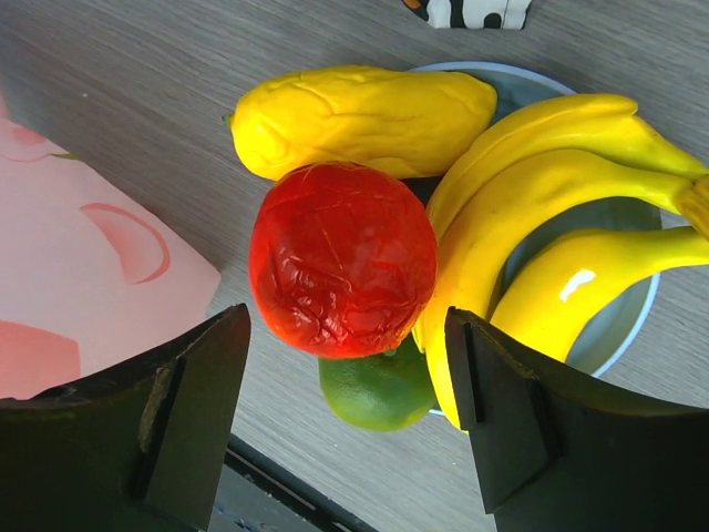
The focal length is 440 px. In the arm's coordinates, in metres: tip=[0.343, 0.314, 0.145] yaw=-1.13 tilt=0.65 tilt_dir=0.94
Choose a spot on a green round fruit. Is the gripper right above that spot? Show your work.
Green round fruit: at (372, 389)
Going straight down, the gripper lands at: (348, 317)
Error right in the image ≈ -0.009 m, after correcting for the viewing angle (in raw pixels, the point is right of the landing spot)
Error up in the image ≈ -0.066 m
Image right, in the arm's axes = (cos(yaw), sin(yaw)) = (cos(-1.13), sin(-1.13)) = (0.427, -0.904)
Image up, in the arm's axes = (-sin(yaw), cos(yaw)) = (0.904, 0.427)
Move = error right · image right + error up · image up = -0.009 · (0.427, -0.904) + (-0.066) · (0.904, 0.427) = (-0.064, -0.020) m
New position = tip + move = (0.343, 0.314) + (-0.064, -0.020) = (0.279, 0.294) m
Distance to move = √((-0.064)² + (-0.020)²) = 0.067 m
Lined up (within 0.02 m)? 0.067 ≥ 0.02, so no
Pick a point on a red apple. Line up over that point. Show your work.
Red apple: at (338, 255)
Going straight down, the gripper lands at: (348, 317)
Error right in the image ≈ -0.004 m
Error up in the image ≈ 0.023 m
Image right, in the arm's axes = (cos(yaw), sin(yaw)) = (cos(-1.13), sin(-1.13)) = (0.427, -0.904)
Image up, in the arm's axes = (-sin(yaw), cos(yaw)) = (0.904, 0.427)
Move = error right · image right + error up · image up = -0.004 · (0.427, -0.904) + 0.023 · (0.904, 0.427) = (0.019, 0.013) m
New position = tip + move = (0.343, 0.314) + (0.019, 0.013) = (0.362, 0.327) m
Distance to move = √(0.019² + 0.013²) = 0.023 m
Lined up before the move (within 0.02 m)? 0.023 ≥ 0.02, so no
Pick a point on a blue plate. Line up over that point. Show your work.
Blue plate: at (619, 334)
Going straight down, the gripper lands at: (348, 317)
Error right in the image ≈ 0.107 m
Error up in the image ≈ -0.037 m
Image right, in the arm's axes = (cos(yaw), sin(yaw)) = (cos(-1.13), sin(-1.13)) = (0.427, -0.904)
Image up, in the arm's axes = (-sin(yaw), cos(yaw)) = (0.904, 0.427)
Move = error right · image right + error up · image up = 0.107 · (0.427, -0.904) + (-0.037) · (0.904, 0.427) = (0.012, -0.113) m
New position = tip + move = (0.343, 0.314) + (0.012, -0.113) = (0.355, 0.201) m
Distance to move = √(0.012² + (-0.113)²) = 0.114 m
Lined up before the move (within 0.02 m)? 0.114 ≥ 0.02, so no
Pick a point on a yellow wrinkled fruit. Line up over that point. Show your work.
Yellow wrinkled fruit: at (366, 116)
Going straight down, the gripper lands at: (348, 317)
Error right in the image ≈ -0.012 m, after correcting for the viewing angle (in raw pixels, the point is right of the landing spot)
Error up in the image ≈ 0.066 m
Image right, in the arm's axes = (cos(yaw), sin(yaw)) = (cos(-1.13), sin(-1.13)) = (0.427, -0.904)
Image up, in the arm's axes = (-sin(yaw), cos(yaw)) = (0.904, 0.427)
Move = error right · image right + error up · image up = -0.012 · (0.427, -0.904) + 0.066 · (0.904, 0.427) = (0.055, 0.039) m
New position = tip + move = (0.343, 0.314) + (0.055, 0.039) = (0.398, 0.353) m
Distance to move = √(0.055² + 0.039²) = 0.067 m
Lined up before the move (within 0.02 m)? 0.067 ≥ 0.02, so no
